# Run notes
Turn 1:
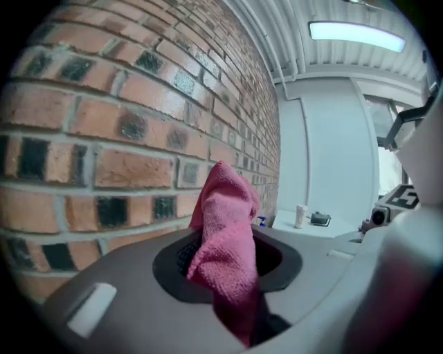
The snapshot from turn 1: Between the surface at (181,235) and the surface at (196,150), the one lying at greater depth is the surface at (196,150).
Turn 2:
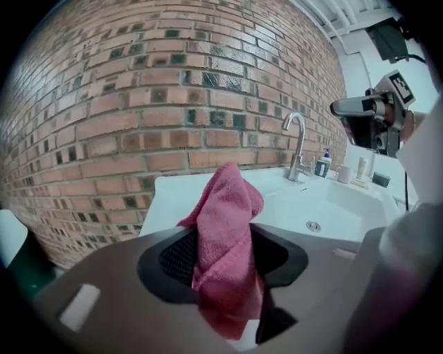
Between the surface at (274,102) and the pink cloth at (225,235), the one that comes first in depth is the pink cloth at (225,235).
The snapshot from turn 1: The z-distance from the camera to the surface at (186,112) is 17.6 cm.
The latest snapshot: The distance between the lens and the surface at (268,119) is 35.0 cm.
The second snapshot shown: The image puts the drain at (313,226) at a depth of 30.3 cm.
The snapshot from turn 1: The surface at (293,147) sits 117.2 cm from the camera.
